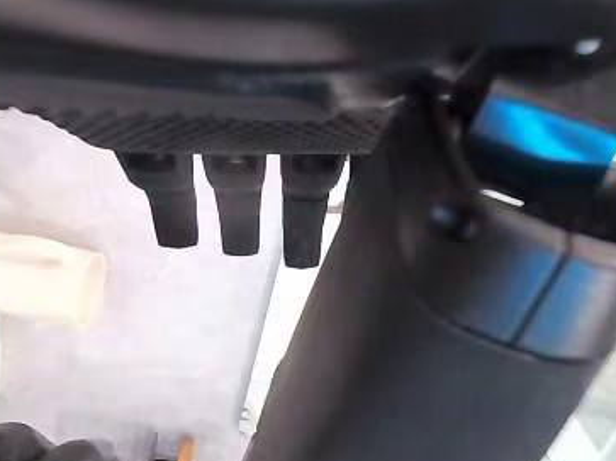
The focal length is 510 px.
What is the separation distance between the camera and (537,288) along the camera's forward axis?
0.051m

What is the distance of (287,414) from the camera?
6.9 centimetres

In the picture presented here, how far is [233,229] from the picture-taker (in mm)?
180

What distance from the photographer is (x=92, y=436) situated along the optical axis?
613 millimetres

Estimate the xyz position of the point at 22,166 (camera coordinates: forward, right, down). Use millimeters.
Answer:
(499, -274, -60)

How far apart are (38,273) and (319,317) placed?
47.1cm

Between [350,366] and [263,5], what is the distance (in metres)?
0.040

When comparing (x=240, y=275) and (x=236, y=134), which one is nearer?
(x=236, y=134)

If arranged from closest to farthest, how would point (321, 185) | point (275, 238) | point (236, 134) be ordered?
1. point (236, 134)
2. point (321, 185)
3. point (275, 238)

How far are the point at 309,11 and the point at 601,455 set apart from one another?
820 millimetres

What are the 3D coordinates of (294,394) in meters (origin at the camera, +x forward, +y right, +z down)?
(0.068, -0.002, 0.023)

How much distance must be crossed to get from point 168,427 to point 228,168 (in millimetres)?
563

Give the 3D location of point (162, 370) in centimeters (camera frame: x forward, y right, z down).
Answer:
(58.1, -17.1, 16.4)

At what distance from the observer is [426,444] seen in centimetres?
5.8

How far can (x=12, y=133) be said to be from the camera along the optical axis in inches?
19.16

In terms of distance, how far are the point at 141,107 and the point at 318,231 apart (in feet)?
0.358

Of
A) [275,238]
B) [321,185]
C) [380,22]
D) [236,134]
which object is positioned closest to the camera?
[380,22]

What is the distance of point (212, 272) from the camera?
54.1cm

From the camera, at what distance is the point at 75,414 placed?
601mm

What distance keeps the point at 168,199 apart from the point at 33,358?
52.6 centimetres

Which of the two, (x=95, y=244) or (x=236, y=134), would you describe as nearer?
(x=236, y=134)

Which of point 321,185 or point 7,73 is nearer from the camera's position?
point 7,73

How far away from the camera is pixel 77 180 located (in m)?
0.506
